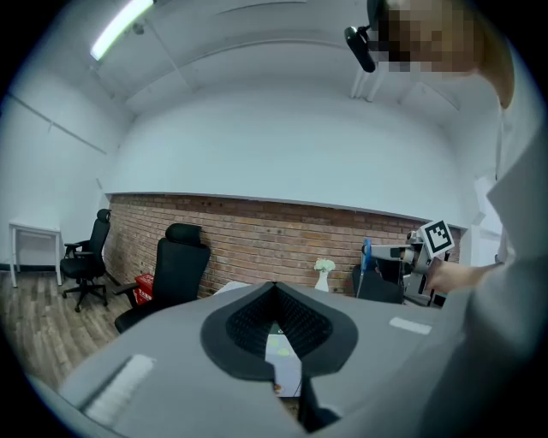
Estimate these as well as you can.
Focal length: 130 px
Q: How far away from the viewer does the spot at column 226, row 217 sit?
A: 105.1 centimeters.
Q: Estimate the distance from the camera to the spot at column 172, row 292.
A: 77.3 centimeters.
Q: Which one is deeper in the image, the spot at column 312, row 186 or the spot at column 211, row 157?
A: The spot at column 211, row 157.
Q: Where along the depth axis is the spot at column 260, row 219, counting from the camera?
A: 101.9 centimeters.
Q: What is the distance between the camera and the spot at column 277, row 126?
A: 100.2 centimeters.
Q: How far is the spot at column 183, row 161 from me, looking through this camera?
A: 105.2 centimeters.
